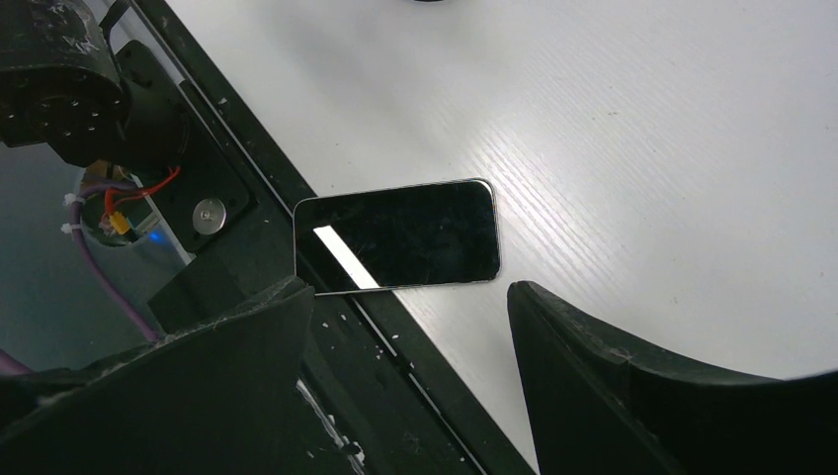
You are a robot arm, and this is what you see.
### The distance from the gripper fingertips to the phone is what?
The phone lies roughly 15.3 cm from the fingertips.

